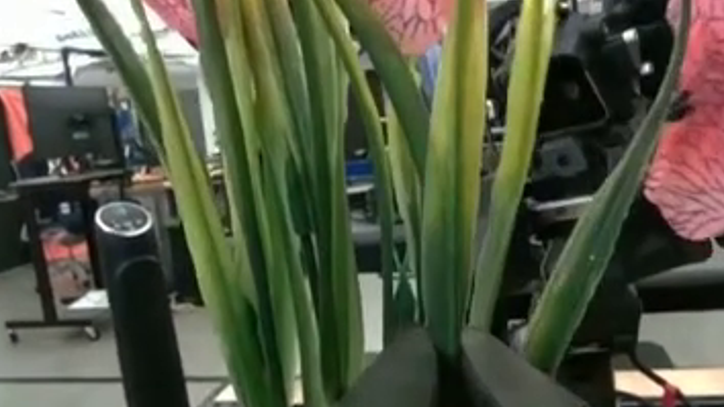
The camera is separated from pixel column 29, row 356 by 3564 mm.
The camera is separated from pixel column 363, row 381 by 81 mm.
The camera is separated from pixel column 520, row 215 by 338 mm.
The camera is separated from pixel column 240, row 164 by 119 mm.
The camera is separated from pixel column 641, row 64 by 324 mm.
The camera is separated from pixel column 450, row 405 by 91 mm.
